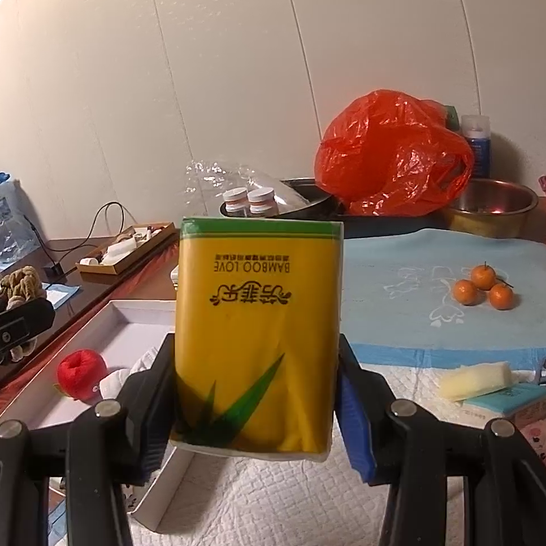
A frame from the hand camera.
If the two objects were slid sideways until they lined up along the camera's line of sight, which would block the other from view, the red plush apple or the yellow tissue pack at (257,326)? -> the yellow tissue pack
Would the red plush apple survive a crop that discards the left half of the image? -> no
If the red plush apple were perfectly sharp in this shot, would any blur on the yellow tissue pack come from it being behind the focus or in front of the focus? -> in front of the focus
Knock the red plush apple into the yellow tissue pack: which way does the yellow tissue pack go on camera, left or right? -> right
